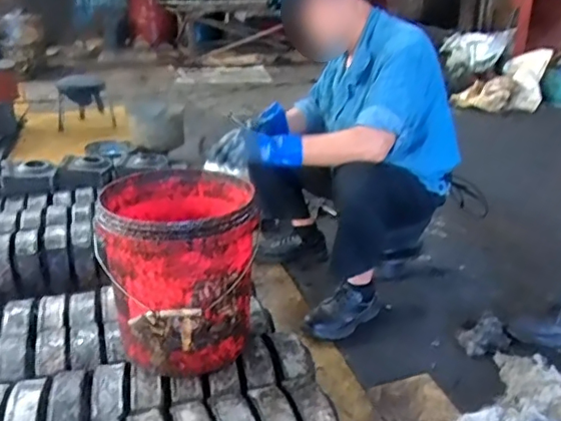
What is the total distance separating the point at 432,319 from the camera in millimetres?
1648

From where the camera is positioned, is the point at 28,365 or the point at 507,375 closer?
the point at 28,365

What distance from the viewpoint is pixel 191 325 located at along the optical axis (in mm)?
1063

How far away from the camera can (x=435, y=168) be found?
1.552 meters

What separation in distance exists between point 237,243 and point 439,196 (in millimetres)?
785

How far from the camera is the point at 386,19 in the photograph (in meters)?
1.566

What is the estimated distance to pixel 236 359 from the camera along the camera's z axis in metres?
1.167

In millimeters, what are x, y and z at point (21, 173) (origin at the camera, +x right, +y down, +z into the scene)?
(-905, -128, 2007)

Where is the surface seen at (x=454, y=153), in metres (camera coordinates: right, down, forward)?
(0.484, -0.158, 1.598)

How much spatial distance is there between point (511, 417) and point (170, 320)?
2.275 feet

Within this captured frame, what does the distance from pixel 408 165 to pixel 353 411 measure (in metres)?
0.634

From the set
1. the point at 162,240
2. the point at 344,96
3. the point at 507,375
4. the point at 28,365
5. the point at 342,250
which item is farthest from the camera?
the point at 344,96

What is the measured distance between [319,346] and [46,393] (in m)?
0.666

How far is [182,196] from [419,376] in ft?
2.248

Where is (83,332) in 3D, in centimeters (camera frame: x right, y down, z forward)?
(-42.9, 26.5, 125.0)

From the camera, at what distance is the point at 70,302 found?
134.7cm

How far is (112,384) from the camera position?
3.547 ft

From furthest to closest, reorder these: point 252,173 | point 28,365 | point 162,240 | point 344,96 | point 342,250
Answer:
point 252,173, point 344,96, point 342,250, point 28,365, point 162,240

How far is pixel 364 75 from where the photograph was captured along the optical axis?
5.045ft

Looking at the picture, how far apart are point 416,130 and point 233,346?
71.6cm

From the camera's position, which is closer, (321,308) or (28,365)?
(28,365)

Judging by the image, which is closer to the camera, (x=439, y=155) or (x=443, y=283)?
(x=439, y=155)

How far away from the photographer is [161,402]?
3.476 feet
